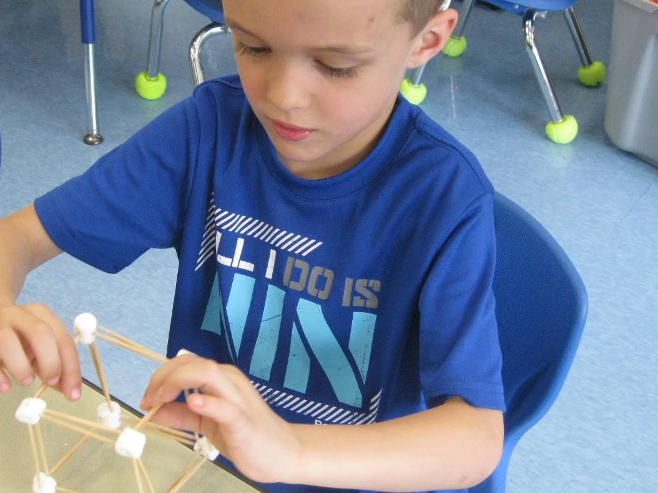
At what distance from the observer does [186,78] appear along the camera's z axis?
8.96 feet

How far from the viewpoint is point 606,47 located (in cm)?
321

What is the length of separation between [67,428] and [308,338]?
264mm

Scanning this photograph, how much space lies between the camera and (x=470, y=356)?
0.76m

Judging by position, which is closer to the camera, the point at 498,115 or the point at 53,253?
the point at 53,253

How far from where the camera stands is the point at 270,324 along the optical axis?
2.88 ft

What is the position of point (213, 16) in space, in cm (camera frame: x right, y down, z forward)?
(-28, -56, 214)

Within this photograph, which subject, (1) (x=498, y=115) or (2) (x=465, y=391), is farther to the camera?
(1) (x=498, y=115)

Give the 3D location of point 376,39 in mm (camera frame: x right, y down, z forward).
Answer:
(37, -163, 696)

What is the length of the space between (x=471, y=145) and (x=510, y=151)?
0.37ft

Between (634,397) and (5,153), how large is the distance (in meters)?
1.64

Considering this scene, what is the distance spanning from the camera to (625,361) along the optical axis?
1848 millimetres

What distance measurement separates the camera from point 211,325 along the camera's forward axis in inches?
37.4

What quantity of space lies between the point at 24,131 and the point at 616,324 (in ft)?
5.22

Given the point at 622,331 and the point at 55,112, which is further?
the point at 55,112

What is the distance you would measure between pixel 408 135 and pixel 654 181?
1.85 metres

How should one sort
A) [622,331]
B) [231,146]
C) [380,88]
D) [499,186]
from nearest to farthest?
1. [380,88]
2. [231,146]
3. [622,331]
4. [499,186]

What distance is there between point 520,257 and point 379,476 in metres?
0.34

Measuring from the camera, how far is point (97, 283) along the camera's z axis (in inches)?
74.2

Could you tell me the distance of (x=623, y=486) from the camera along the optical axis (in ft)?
5.16

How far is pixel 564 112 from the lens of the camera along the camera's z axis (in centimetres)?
281

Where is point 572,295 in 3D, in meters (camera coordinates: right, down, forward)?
(0.24, 0.05, 0.87)

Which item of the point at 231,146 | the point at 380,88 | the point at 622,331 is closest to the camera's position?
the point at 380,88
